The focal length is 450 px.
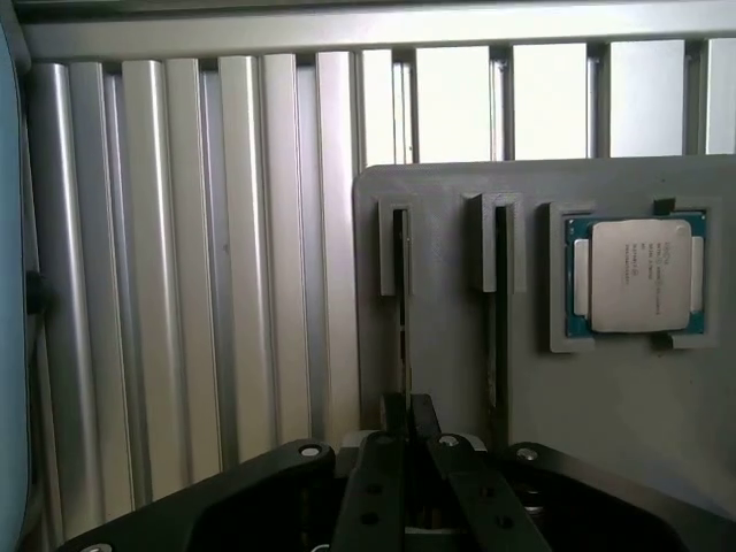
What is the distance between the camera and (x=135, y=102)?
18.8 cm

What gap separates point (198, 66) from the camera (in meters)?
0.188

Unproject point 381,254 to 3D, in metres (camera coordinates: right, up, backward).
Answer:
(0.005, 0.010, -0.164)

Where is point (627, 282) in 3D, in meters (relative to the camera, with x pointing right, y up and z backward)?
(0.096, 0.000, -0.167)

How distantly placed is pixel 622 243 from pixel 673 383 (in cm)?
6.7

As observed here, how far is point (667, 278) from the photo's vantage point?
6.55 inches

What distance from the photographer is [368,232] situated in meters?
0.184

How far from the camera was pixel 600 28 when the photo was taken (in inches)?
7.20

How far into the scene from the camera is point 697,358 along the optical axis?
183mm

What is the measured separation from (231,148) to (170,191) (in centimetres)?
3.2

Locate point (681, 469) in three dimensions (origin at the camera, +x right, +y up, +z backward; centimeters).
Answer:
(13.1, -7.8, -18.6)

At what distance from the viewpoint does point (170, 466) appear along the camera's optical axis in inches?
7.74

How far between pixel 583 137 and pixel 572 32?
0.140 feet

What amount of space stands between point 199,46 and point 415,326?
0.146 m

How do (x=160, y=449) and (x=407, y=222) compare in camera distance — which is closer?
(x=407, y=222)

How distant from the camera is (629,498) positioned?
0.273ft

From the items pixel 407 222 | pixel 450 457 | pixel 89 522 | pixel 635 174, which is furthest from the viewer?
pixel 89 522

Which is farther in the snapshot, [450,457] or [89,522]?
[89,522]

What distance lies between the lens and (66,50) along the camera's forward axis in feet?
0.611

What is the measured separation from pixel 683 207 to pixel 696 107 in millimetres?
53

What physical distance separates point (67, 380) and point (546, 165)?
0.726ft

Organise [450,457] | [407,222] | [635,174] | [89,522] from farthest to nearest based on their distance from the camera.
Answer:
[89,522] → [635,174] → [407,222] → [450,457]

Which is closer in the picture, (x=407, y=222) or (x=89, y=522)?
(x=407, y=222)
